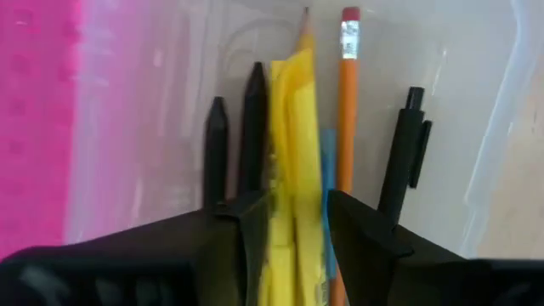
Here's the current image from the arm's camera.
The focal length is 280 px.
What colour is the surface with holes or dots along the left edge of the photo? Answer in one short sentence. It is bright pink.
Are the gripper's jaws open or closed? Partly open
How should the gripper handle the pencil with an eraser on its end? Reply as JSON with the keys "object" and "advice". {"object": "pencil", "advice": "Grip it gently around the middle of the shaft and lift it straight up, without knocking the items beside it."}
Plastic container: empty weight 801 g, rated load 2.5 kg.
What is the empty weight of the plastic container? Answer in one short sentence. The plastic container weighs 801 g when empty.
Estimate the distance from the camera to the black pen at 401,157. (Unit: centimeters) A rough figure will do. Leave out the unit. 12
